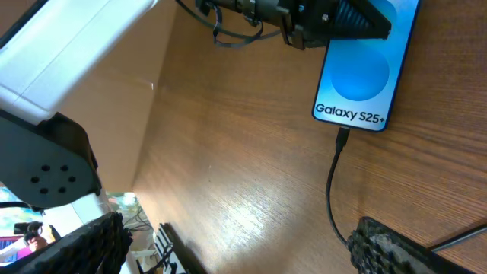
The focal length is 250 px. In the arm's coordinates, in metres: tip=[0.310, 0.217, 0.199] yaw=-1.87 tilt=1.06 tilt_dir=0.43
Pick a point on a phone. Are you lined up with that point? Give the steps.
Phone: pixel (362, 64)
Where the gripper would land, going straight down: (418, 216)
Error right in the picture ≈ -0.017 m
Error up in the picture ≈ 0.154 m
Picture right, in the arm's axes = (cos(yaw), sin(yaw)) = (cos(-1.87), sin(-1.87)) = (-0.295, -0.956)
Picture up, in the arm's axes = (-sin(yaw), cos(yaw)) = (0.956, -0.295)
Move = error right × picture right + error up × picture up = -0.017 × (-0.295, -0.956) + 0.154 × (0.956, -0.295) = (0.152, -0.029) m
Goal = tip + move = (0.310, 0.217) + (0.152, -0.029) = (0.462, 0.188) m
Distance to move = √(0.152² + (-0.029)²) = 0.155 m
Lined up (within 0.02 m)? 0.155 ≥ 0.02, so no
